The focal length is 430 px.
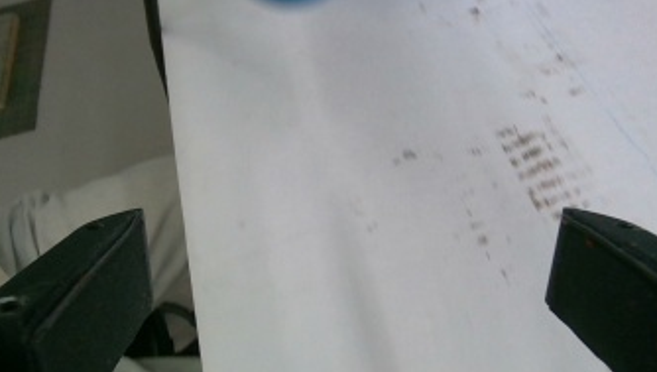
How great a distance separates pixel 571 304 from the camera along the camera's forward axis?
0.290 ft

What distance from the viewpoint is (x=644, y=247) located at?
0.249 feet

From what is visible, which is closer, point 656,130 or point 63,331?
point 63,331

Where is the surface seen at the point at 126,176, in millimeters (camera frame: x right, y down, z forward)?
(-230, -11, 476)

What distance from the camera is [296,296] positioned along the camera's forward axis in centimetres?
26.1

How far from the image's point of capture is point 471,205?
276mm

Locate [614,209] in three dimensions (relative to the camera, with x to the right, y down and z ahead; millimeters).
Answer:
(173, 15, 266)

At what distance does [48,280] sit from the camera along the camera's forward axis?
0.063 m

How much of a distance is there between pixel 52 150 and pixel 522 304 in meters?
1.309

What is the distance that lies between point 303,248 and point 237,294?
0.167 feet

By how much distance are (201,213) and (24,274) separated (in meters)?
0.233

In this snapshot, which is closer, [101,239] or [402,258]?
[101,239]

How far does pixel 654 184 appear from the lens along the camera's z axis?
271mm

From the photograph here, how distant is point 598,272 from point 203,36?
365 mm

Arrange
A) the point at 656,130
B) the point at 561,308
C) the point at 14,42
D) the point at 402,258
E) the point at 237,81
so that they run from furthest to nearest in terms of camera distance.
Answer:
the point at 14,42
the point at 237,81
the point at 656,130
the point at 402,258
the point at 561,308

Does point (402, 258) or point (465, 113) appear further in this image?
point (465, 113)

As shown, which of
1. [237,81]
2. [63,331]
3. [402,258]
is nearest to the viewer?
[63,331]

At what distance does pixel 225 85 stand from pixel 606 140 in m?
0.276

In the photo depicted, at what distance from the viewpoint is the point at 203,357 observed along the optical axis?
24.9cm

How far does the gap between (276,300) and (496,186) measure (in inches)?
6.23

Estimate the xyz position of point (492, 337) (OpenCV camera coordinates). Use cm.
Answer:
(9.1, 8.5, 23.9)

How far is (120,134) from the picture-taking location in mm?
1175

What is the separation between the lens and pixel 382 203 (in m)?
0.283
